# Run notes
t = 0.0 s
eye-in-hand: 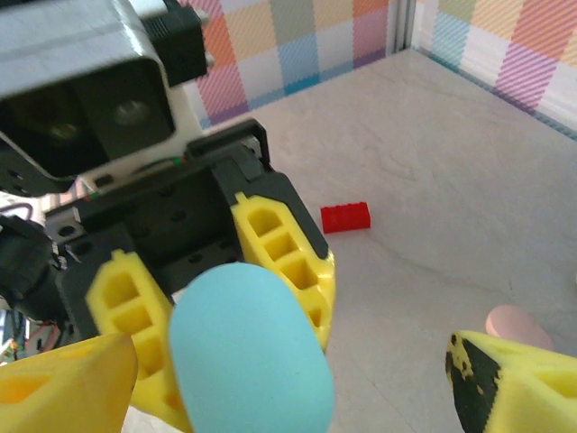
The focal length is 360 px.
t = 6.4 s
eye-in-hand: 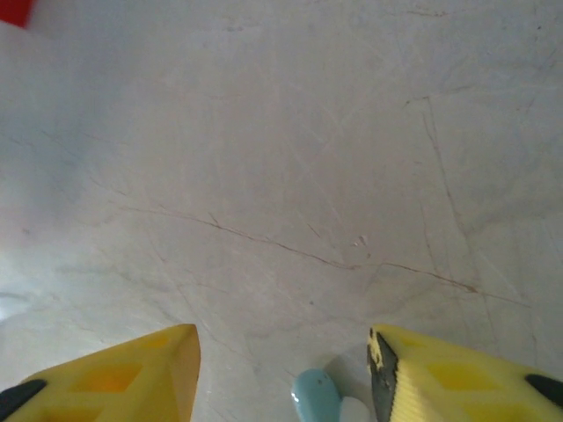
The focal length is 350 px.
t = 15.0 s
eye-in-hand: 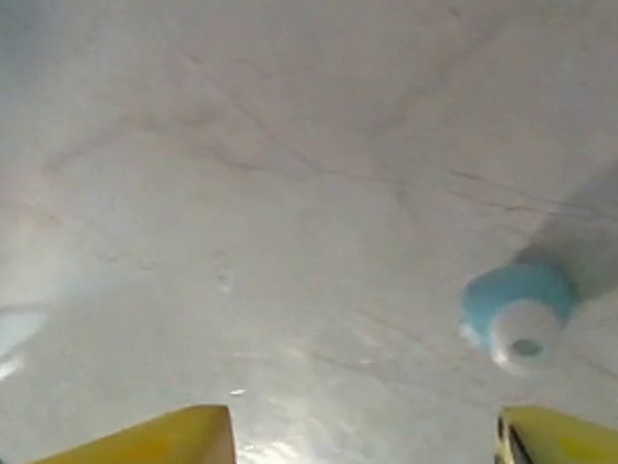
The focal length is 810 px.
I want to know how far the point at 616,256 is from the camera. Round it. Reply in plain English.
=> The camera is 5in from the point at 616,256.
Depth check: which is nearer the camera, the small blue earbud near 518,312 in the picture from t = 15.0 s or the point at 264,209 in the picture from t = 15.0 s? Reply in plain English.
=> It's the small blue earbud near 518,312 in the picture from t = 15.0 s.
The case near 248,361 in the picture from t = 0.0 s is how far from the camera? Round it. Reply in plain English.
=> It's about 4in away.
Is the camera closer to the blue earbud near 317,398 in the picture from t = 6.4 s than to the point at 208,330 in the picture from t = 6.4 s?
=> yep
